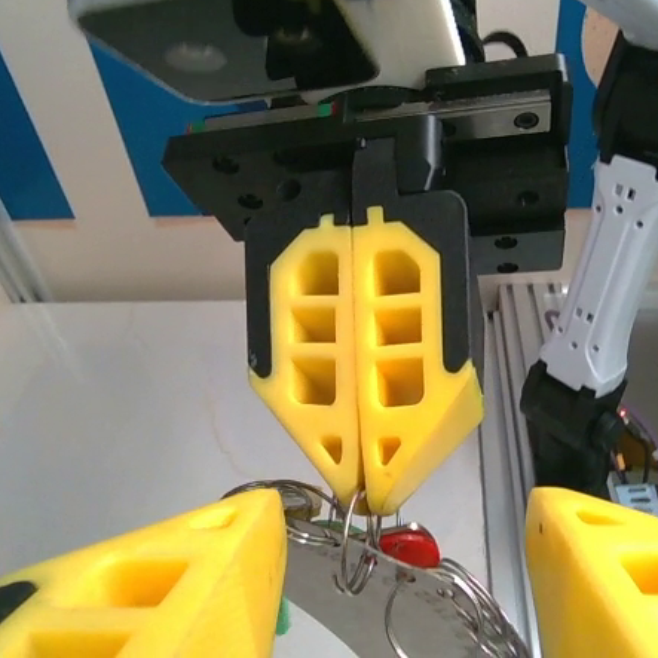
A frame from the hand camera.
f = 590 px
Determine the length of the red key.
Estimated 1.3 centimeters.
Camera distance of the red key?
The depth is 13.4 centimeters.
